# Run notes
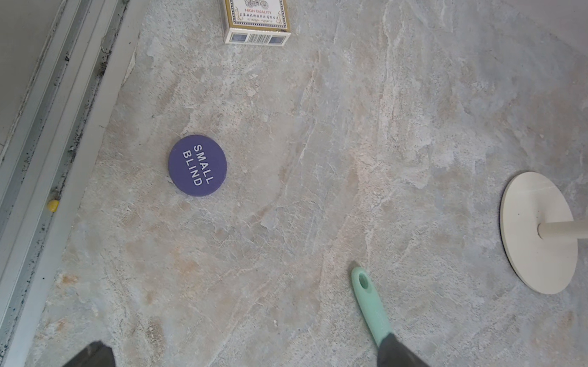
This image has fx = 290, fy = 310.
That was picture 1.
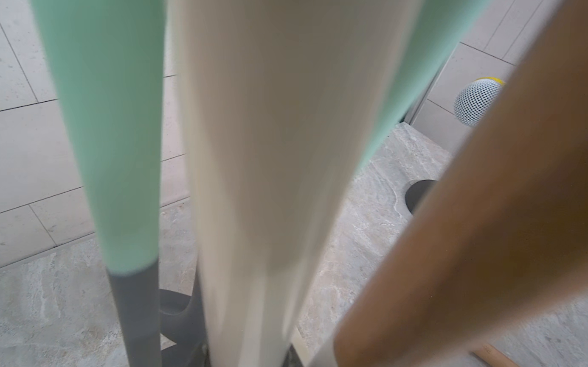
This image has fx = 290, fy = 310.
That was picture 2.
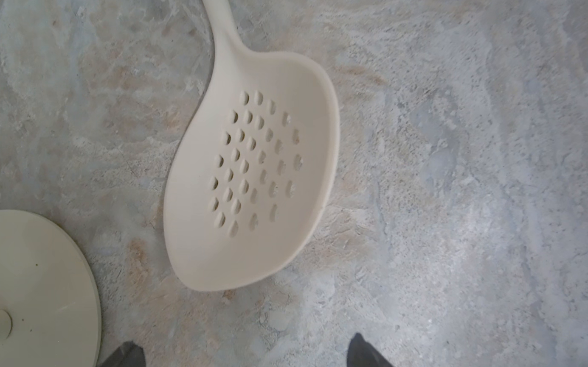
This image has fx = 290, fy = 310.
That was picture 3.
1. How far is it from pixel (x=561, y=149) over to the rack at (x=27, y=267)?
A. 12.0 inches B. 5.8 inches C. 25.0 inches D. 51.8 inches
A
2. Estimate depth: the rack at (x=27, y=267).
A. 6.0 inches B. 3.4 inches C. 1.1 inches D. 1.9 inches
A
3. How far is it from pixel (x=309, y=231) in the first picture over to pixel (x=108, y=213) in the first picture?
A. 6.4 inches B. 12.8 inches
A
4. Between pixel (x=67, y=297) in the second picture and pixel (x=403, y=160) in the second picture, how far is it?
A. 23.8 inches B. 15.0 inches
A
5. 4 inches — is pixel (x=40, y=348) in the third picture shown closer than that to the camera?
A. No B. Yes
A
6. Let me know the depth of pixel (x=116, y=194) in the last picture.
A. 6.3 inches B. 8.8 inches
A
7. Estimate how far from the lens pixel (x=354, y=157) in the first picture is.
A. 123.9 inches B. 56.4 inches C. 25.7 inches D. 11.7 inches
D
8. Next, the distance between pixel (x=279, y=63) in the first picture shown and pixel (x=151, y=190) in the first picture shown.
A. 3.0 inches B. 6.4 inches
B
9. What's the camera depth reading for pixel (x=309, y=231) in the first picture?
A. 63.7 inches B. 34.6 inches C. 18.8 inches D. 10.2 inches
D
